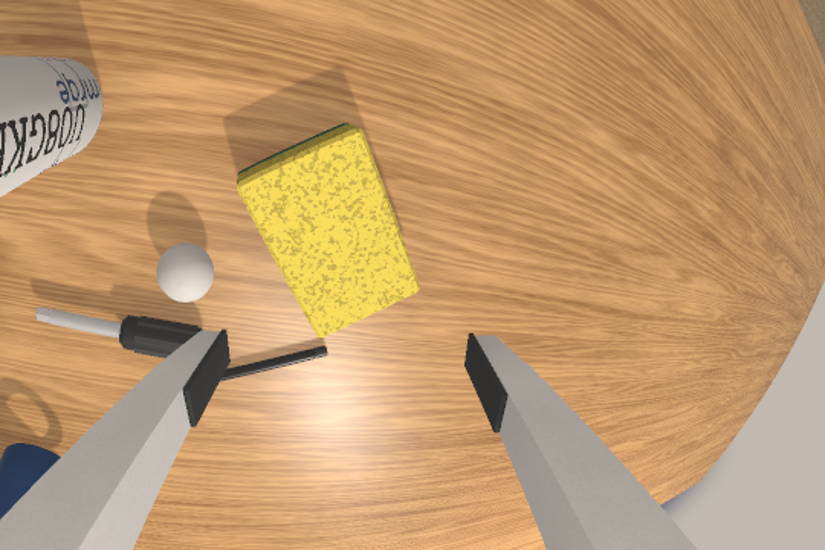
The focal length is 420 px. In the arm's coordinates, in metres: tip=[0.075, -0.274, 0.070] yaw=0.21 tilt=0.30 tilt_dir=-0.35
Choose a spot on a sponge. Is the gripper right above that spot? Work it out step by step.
Sponge: pixel (330, 228)
Spot straight below the gripper: (296, 216)
Error right in the image ≈ 0.017 m
Error up in the image ≈ -0.007 m
Image right, in the arm's axes = (cos(yaw), sin(yaw)) = (cos(0.21), sin(0.21)) = (0.978, 0.208)
Image up, in the arm's axes = (-sin(yaw), cos(yaw)) = (-0.208, 0.978)
Move = error right * image right + error up * image up = 0.017 * (0.978, 0.208) + (-0.007) * (-0.208, 0.978) = (0.018, -0.003) m
Target = tip + move = (0.075, -0.274) + (0.018, -0.003) = (0.093, -0.277) m
Length of the move = sqrt(0.018^2 + (-0.003)^2) = 0.018 m
Lined up (within 0.02 m)? 0.018 < 0.02, so yes
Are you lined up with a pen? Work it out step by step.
Pen: pixel (275, 362)
Spot straight below the gripper: (296, 216)
Error right in the image ≈ -0.017 m
Error up in the image ≈ -0.103 m
Image right, in the arm's axes = (cos(yaw), sin(yaw)) = (cos(0.21), sin(0.21)) = (0.978, 0.208)
Image up, in the arm's axes = (-sin(yaw), cos(yaw)) = (-0.208, 0.978)
Move = error right * image right + error up * image up = -0.017 * (0.978, 0.208) + (-0.103) * (-0.208, 0.978) = (0.005, -0.104) m
Target = tip + move = (0.075, -0.274) + (0.005, -0.104) = (0.080, -0.378) m
Length of the move = sqrt(0.005^2 + (-0.104)^2) = 0.104 m
Lined up (within 0.02 m)? 0.104 >= 0.02, so no
